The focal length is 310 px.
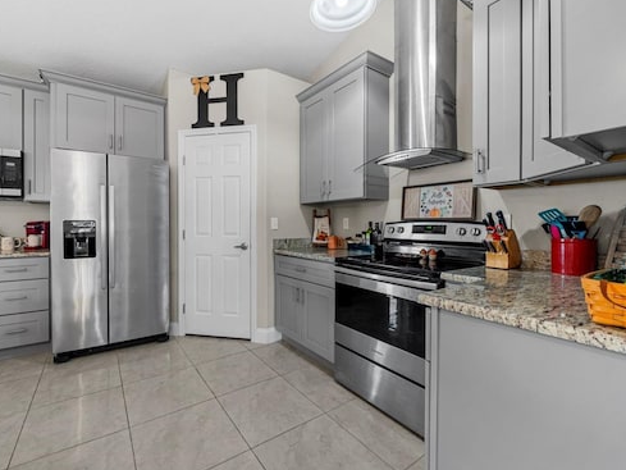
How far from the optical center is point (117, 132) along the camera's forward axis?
2.93 m

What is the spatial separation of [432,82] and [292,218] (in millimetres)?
1749

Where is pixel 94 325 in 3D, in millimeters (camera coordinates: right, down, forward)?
(-2008, 826, 2557)

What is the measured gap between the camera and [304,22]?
2.85 m

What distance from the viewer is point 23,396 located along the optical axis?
1.89 meters

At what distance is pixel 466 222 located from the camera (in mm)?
2199

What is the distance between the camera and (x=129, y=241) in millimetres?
2741

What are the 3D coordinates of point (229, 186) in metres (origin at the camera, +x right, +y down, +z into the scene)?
(-0.89, -0.51, 3.07)

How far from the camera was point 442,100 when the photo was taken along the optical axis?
6.96 ft

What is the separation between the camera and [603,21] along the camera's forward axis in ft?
2.87

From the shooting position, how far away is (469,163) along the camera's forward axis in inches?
89.8

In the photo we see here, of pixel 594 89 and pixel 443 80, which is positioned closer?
pixel 594 89

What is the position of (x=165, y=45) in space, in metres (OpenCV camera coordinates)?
(-1.48, -1.88, 2.84)

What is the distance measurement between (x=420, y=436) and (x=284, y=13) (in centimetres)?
335

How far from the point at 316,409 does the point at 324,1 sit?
2.52 metres

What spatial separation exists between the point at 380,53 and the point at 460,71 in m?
0.84

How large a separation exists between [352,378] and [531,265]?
4.27 ft

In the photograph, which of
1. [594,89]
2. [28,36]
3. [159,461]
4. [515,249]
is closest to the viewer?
[594,89]

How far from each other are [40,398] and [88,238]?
1.28m

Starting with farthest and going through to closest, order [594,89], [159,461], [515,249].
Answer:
1. [515,249]
2. [159,461]
3. [594,89]

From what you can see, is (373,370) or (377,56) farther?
(377,56)

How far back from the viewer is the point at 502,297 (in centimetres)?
114

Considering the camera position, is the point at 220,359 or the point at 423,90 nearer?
the point at 423,90
